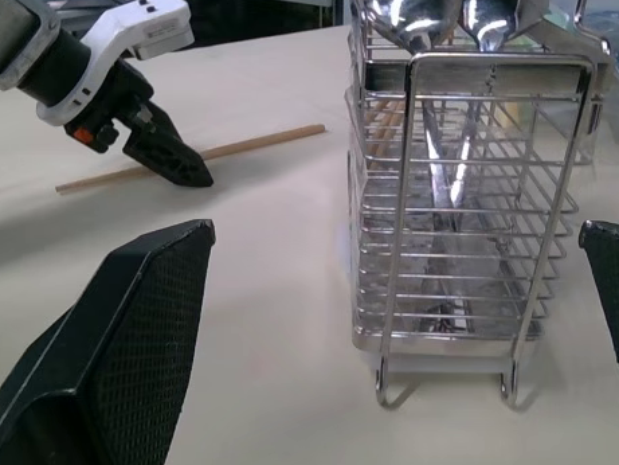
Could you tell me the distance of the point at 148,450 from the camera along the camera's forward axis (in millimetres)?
72

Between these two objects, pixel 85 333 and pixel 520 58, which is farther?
pixel 520 58

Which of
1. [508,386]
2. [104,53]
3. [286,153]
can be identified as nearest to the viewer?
[508,386]

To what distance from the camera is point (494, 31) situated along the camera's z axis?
0.219 metres

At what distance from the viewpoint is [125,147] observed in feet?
1.242

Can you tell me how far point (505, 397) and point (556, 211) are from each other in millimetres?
91

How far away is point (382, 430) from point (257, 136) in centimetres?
33.0

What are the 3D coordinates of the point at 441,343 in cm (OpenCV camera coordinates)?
(5.8, 4.9, 23.4)

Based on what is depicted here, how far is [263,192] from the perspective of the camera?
0.400m

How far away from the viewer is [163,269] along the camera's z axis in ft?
0.252

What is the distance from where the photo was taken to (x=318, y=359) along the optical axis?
0.256 meters

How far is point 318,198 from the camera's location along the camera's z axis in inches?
15.49

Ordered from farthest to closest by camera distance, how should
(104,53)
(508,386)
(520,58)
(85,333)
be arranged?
1. (104,53)
2. (508,386)
3. (520,58)
4. (85,333)

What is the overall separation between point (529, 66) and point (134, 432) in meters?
0.155

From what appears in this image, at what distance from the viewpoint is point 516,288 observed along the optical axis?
219 mm

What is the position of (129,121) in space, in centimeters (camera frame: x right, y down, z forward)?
(-12.4, -7.7, 36.2)

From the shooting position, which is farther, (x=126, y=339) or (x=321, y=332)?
(x=321, y=332)

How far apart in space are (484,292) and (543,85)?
0.090 m

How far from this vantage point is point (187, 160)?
39.3 cm

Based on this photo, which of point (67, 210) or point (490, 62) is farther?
point (67, 210)

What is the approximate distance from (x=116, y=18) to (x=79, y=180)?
0.132 m

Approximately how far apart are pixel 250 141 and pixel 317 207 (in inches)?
5.16

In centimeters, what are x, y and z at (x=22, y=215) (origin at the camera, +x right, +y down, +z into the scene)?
(-20.2, -1.2, 37.1)
